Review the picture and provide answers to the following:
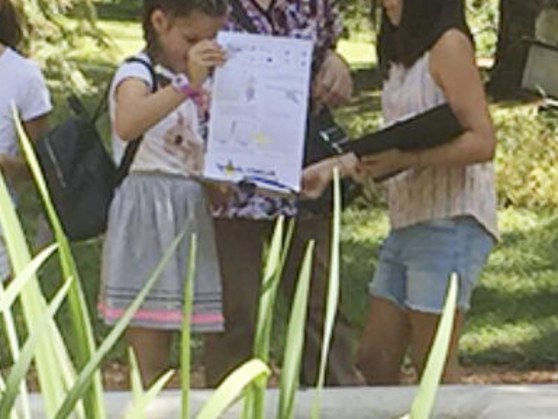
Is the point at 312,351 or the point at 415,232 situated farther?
the point at 312,351

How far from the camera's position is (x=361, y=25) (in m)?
29.7

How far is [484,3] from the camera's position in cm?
2583

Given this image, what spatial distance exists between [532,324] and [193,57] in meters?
4.46

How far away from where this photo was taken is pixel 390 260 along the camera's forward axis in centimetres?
604

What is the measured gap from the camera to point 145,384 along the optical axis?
5925 mm

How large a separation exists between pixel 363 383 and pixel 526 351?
346 cm

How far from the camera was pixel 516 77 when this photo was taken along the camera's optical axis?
17.1m

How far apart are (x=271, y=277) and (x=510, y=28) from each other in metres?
15.0

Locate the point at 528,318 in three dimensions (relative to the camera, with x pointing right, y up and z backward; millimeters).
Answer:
(988, -431, -10040)

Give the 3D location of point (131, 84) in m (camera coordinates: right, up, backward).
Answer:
(-0.34, 0.28, -5.84)

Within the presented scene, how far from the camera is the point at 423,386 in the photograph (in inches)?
98.1

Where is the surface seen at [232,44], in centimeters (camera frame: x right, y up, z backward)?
(-10, 37, -578)

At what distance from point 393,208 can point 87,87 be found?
10.5 metres

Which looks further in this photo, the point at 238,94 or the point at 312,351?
the point at 312,351

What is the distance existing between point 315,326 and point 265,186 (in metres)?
1.30

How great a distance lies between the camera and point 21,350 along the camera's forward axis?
240 centimetres

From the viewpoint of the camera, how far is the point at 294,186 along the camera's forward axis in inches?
230

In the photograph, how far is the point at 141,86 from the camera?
5.84 meters

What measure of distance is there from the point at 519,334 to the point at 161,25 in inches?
163
